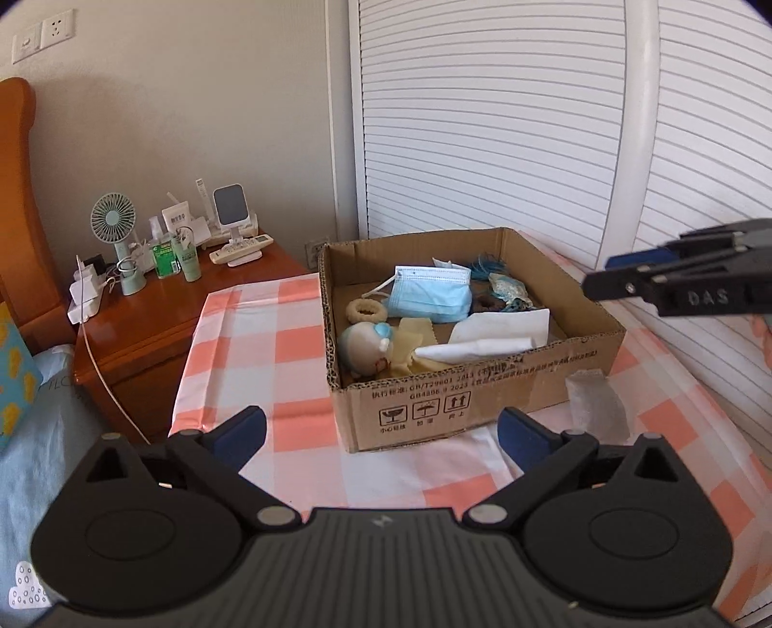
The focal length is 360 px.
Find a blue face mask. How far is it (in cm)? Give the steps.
Location: (438, 295)
Edges: (416, 317), (419, 266)
Size in pixels = √((419 − 416)² + (317 − 266)²) = 51 px
True size ≈ 5.6 cm
Distance = focal length × true size / size in pixels = 360 × 5.6 / 51 = 39.5 cm
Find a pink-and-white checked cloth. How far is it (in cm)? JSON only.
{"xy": [258, 341], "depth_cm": 39.6}
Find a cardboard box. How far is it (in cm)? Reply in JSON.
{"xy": [400, 410], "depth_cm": 25.0}
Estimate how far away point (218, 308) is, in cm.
45.2
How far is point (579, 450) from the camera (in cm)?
7.9
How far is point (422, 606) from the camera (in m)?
0.04
